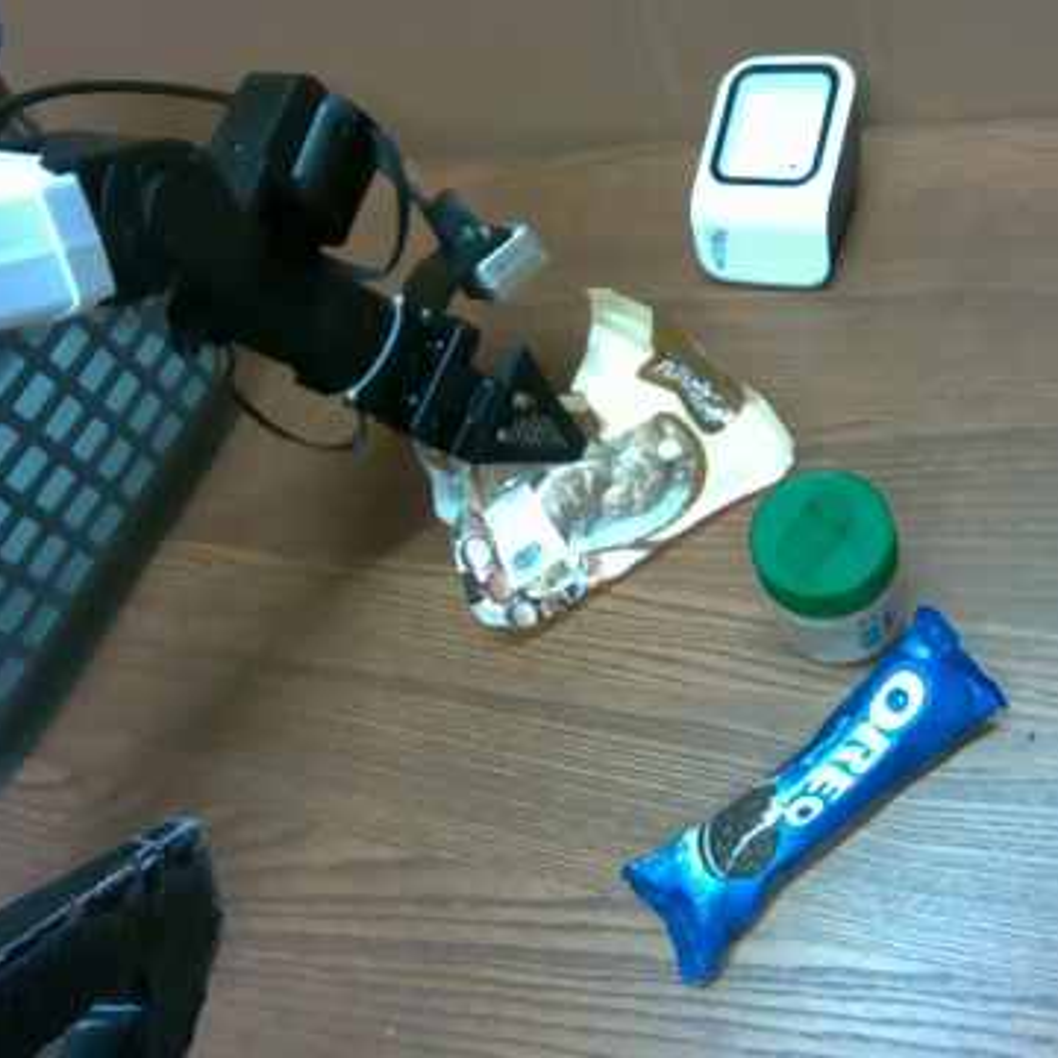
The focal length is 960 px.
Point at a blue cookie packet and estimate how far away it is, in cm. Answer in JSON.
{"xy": [927, 695], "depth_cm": 42.6}
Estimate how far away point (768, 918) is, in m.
0.433
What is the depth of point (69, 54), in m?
0.846
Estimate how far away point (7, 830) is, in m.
0.578
